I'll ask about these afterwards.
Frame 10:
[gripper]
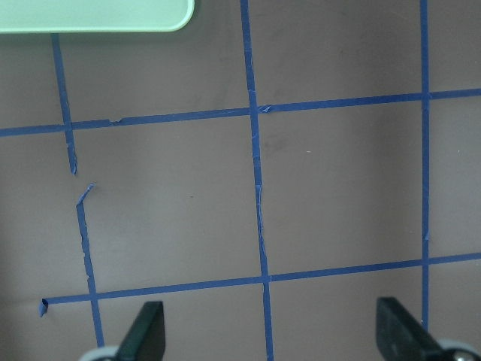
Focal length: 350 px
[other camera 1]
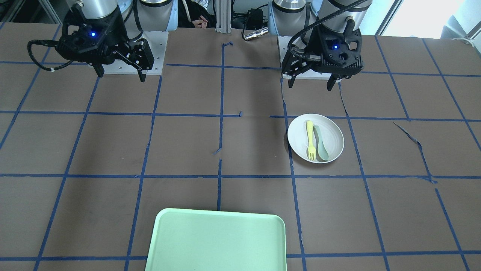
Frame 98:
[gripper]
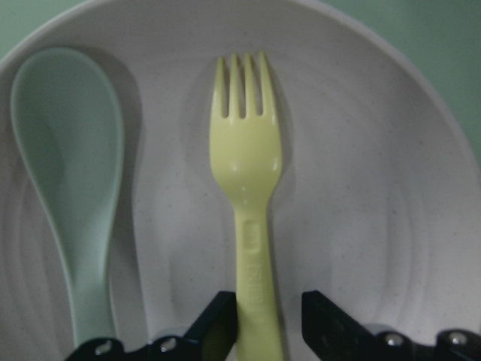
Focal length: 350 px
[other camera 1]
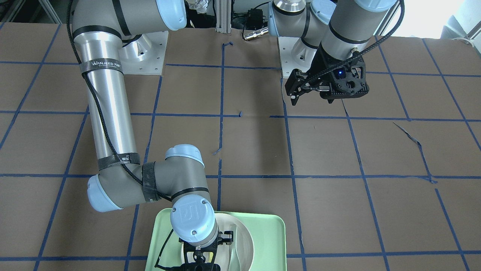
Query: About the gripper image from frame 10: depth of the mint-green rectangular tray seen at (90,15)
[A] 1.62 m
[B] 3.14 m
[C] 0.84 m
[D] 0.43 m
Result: D
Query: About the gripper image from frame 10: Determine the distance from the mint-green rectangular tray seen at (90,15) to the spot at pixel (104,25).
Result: 0.02 m
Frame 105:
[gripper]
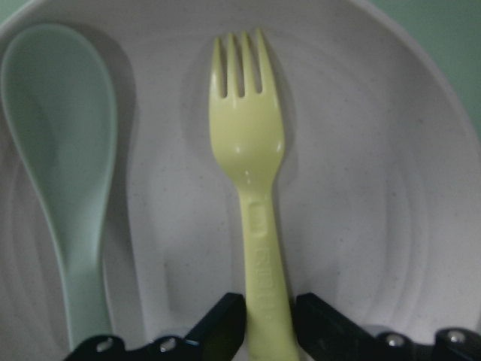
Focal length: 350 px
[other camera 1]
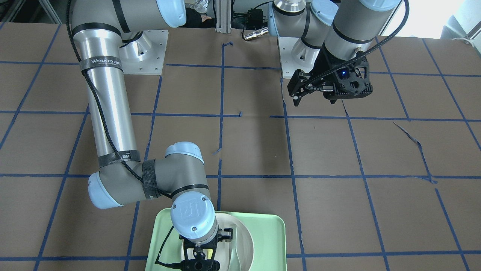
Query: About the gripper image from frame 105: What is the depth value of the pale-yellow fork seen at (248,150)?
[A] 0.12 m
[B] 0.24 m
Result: A
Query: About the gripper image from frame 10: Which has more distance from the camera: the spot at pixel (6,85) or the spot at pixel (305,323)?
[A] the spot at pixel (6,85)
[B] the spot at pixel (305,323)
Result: B
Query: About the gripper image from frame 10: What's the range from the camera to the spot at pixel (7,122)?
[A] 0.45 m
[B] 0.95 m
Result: A
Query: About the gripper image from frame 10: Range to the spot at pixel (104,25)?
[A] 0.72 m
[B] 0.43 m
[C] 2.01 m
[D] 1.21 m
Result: B
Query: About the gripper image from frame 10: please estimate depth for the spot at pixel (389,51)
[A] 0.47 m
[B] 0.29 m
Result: A
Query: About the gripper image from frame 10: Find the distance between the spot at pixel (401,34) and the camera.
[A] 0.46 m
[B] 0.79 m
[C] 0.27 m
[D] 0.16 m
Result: A
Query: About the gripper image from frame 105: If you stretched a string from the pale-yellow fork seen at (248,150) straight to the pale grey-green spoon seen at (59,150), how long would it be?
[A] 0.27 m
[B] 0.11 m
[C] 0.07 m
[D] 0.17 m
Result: C
